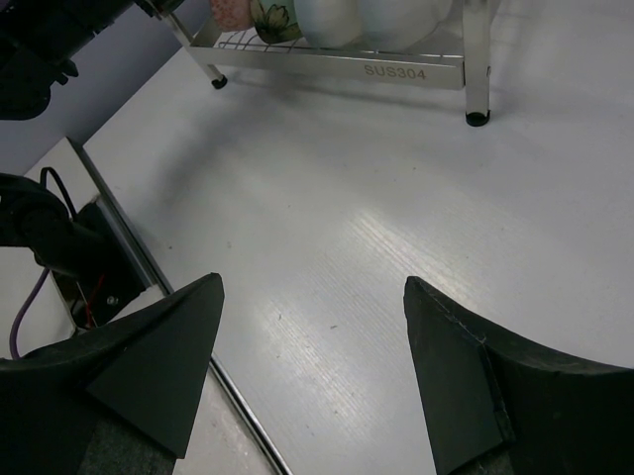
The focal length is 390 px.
Give me the range from the camera to point (x=225, y=182). Tell me briefly. 20 inches from the camera.
Guess how far point (x=305, y=225) is from the lens. Answer in a sentence. That's 17 inches.
Compute the depth difference, point (x=114, y=63) minus point (x=561, y=188). Tell me briefly. Around 13 inches deeper.
